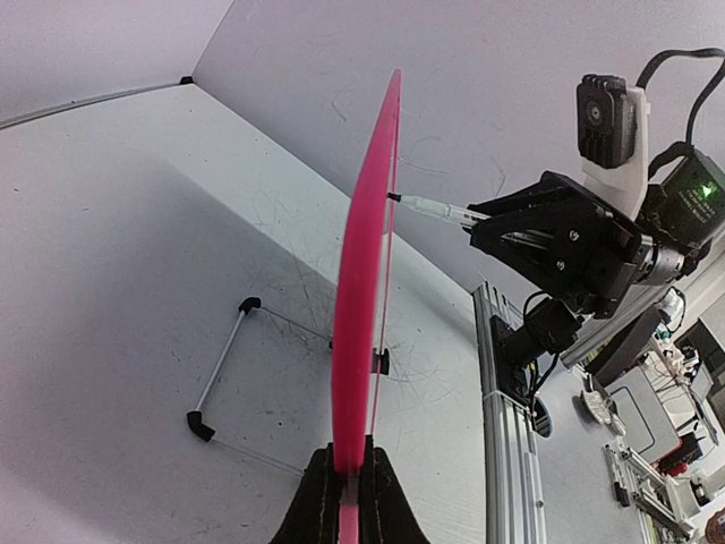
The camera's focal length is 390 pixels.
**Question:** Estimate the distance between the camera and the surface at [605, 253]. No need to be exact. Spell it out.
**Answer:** eight inches

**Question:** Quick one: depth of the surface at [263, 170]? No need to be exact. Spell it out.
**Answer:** twenty-three inches

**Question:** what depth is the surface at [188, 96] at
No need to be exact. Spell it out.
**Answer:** twenty-four inches

